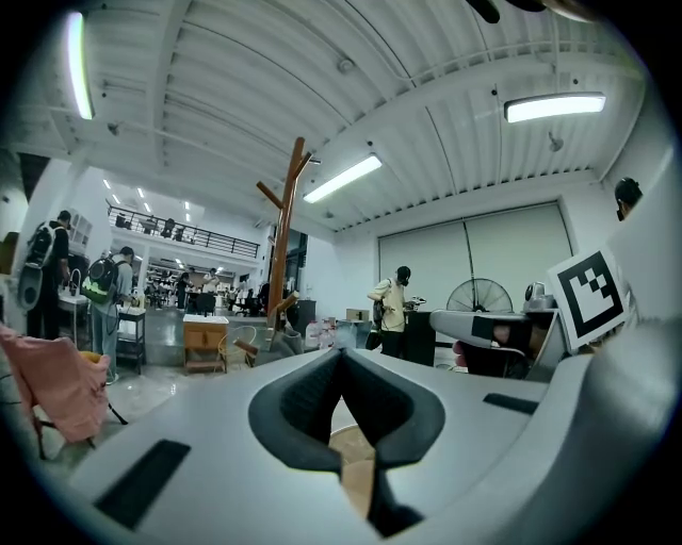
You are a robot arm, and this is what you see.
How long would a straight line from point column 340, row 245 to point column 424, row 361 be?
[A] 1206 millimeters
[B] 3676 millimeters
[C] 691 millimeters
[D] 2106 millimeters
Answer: B
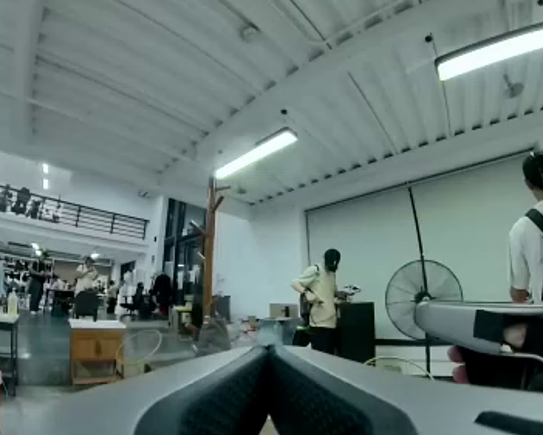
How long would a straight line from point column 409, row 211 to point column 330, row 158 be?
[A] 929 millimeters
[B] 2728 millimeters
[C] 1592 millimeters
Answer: C
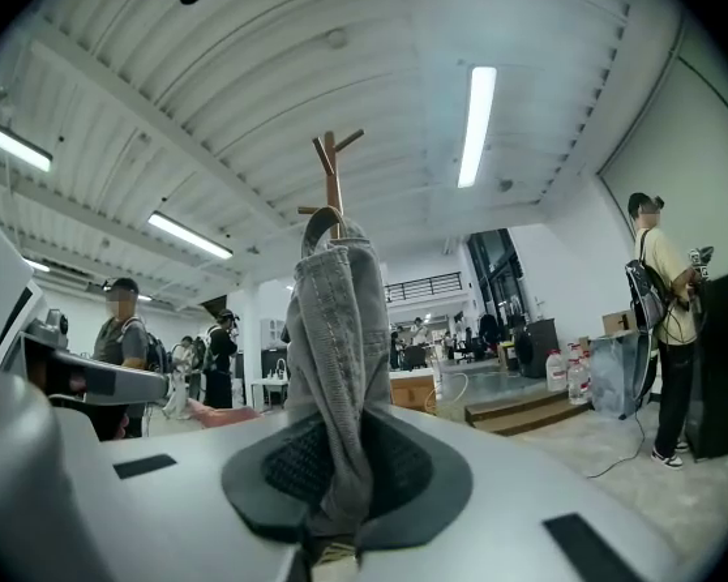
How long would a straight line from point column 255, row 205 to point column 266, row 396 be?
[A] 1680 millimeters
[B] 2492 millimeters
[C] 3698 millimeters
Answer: C
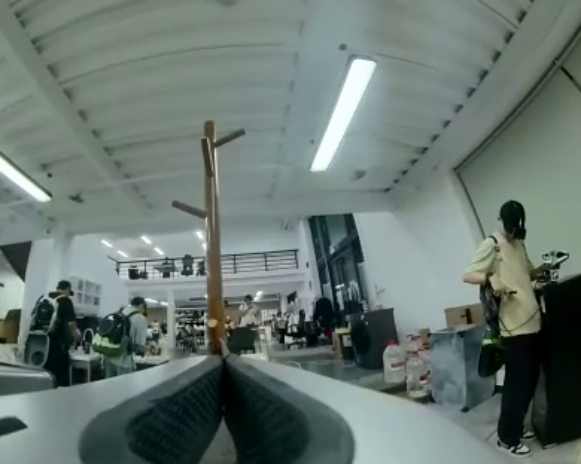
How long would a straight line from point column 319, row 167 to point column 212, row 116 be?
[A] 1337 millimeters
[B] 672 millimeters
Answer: A
